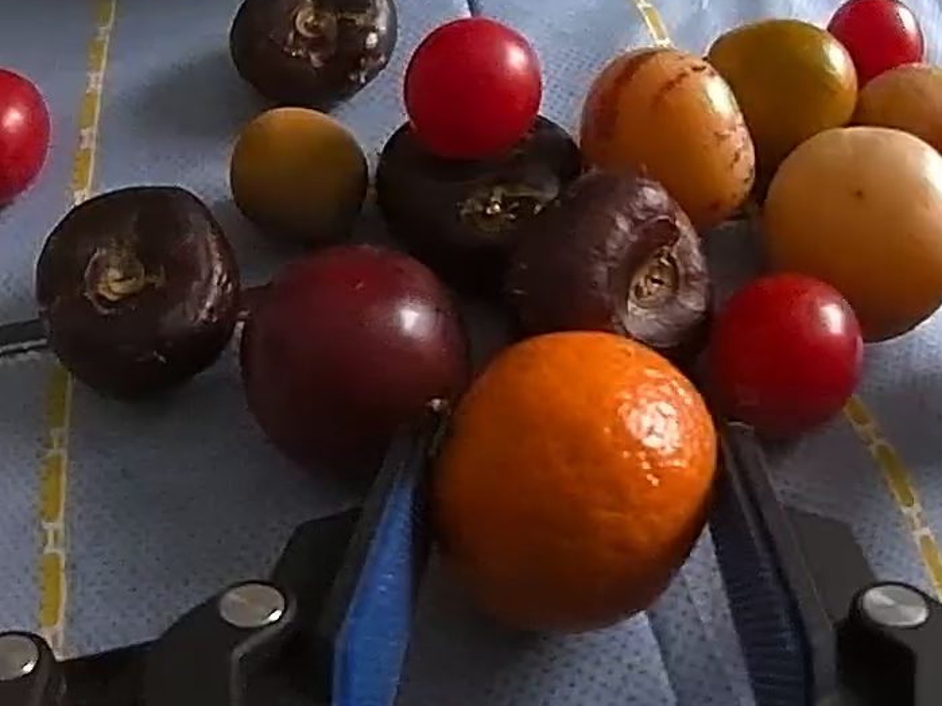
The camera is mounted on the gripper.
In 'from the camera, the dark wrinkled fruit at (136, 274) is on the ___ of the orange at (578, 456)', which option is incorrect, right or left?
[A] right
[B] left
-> [A] right
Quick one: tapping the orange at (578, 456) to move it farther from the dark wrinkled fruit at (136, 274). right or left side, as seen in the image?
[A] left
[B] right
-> [A] left
